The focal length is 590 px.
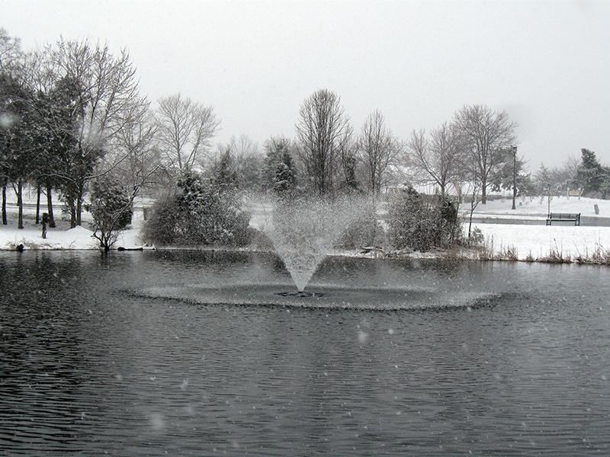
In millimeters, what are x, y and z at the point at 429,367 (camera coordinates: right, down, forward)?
(2226, 2485, 10484)

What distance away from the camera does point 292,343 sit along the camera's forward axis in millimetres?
12180

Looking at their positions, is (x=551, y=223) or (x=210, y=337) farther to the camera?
(x=551, y=223)

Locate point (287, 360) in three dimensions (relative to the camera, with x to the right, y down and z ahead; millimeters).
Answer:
(-316, 2436, 10812)

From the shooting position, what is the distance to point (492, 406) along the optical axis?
853 centimetres

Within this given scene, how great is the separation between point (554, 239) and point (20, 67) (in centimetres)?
3811

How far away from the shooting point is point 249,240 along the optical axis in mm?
38312

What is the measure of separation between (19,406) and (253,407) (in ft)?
10.6

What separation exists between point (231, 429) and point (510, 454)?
3.39m

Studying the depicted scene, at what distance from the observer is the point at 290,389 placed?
9148mm

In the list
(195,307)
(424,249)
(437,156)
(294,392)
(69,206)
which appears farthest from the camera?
(437,156)

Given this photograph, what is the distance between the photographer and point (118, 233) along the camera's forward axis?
3753 centimetres

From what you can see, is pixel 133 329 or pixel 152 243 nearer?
pixel 133 329

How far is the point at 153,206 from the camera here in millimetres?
38531

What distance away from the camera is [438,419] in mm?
7941

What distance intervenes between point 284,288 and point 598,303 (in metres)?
10.2

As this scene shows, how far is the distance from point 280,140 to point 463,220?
30.5m

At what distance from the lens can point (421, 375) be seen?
394 inches

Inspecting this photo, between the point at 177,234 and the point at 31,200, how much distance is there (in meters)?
38.0

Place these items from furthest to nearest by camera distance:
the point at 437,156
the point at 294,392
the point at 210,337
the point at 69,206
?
the point at 437,156
the point at 69,206
the point at 210,337
the point at 294,392

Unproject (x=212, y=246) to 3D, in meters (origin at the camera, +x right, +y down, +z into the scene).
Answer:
(-6.10, 1.18, 38.69)

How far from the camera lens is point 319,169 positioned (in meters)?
41.8

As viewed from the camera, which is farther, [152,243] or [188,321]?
[152,243]
